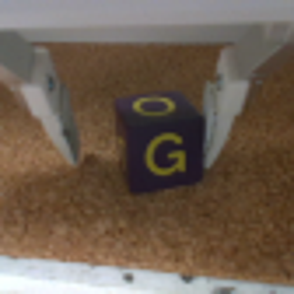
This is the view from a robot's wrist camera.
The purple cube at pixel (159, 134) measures 3.5 centimetres across.
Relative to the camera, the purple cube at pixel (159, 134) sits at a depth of 15.9 centimetres.
